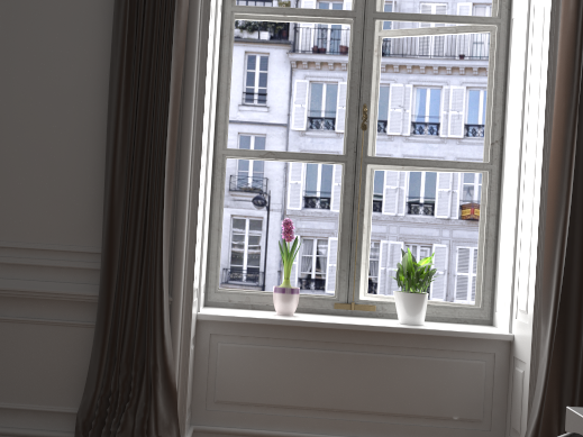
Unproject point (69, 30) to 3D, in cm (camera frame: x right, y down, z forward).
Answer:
(-100, -84, 438)

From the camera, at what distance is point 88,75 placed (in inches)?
172

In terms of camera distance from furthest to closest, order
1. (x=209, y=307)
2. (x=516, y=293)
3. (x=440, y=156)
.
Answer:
1. (x=440, y=156)
2. (x=209, y=307)
3. (x=516, y=293)

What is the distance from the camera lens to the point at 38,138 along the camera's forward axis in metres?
4.37

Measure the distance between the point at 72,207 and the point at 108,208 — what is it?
0.73ft

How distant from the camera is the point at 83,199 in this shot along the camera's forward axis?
438cm

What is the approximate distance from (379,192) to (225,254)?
1.31m

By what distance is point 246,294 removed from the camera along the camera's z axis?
505 centimetres

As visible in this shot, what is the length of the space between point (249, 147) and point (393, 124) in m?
1.15

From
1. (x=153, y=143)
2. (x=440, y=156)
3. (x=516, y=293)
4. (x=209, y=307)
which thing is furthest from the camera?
(x=440, y=156)

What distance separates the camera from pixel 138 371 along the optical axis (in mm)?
4262

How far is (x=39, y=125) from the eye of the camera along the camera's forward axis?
4.37 m

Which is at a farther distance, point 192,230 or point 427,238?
point 427,238

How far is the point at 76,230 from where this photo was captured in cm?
438

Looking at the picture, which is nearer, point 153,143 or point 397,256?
point 153,143

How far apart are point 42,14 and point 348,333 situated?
6.73ft

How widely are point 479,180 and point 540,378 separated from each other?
12.3ft

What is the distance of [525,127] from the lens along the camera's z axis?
475cm

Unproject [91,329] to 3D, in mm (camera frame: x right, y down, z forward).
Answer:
(-891, 496, 4371)

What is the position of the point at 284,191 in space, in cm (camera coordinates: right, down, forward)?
(-6, -22, 794)

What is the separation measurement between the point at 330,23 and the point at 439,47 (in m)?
2.92

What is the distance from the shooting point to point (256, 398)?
15.6ft

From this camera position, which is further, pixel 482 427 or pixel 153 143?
pixel 482 427
